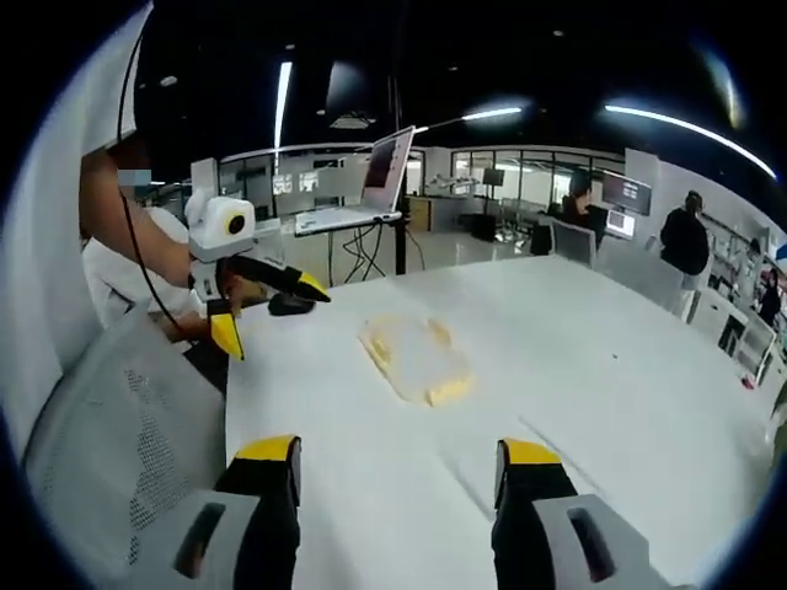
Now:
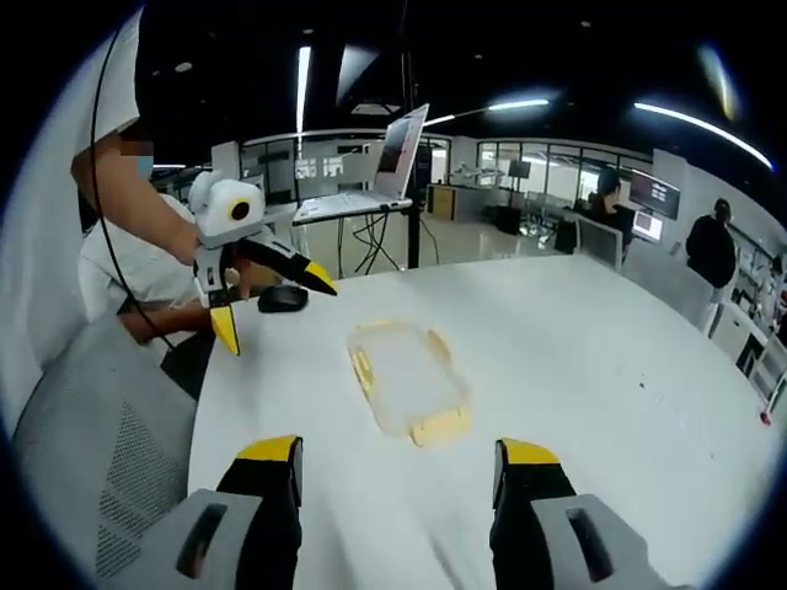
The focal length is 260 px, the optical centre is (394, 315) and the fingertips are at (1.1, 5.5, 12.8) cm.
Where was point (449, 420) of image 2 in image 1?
[456, 387]
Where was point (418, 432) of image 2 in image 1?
[434, 395]
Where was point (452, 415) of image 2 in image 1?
[459, 384]
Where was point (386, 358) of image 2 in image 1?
[398, 341]
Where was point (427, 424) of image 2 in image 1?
[440, 388]
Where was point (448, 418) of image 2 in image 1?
[455, 386]
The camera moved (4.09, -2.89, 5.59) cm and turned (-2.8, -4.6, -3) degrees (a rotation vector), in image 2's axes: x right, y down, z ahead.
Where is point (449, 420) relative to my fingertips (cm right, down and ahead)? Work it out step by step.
In image 1: (456, 387)
Lens distortion: too large to triangulate
Depth by eye ≈ 23.7 cm
Right of the camera ≈ 5.4 cm
Down from the camera ≈ 10.4 cm
From the fingertips = (right, down, depth) − fingertips = (5.4, 10.4, 23.7) − (1.1, 5.5, 12.8) = (4.3, 4.9, 10.9) cm
Would closing now pinch that exact spot? no
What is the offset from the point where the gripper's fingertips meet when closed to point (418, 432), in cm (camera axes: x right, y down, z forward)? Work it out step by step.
In image 1: (434, 395)
Lens distortion: too large to triangulate
Depth by eye ≈ 22.9 cm
Right of the camera ≈ 2.3 cm
Down from the camera ≈ 11.1 cm
From the fingertips = (right, down, depth) − fingertips = (2.3, 11.1, 22.9) − (1.1, 5.5, 12.8) = (1.2, 5.6, 10.1) cm
Would closing now pinch that exact spot? no
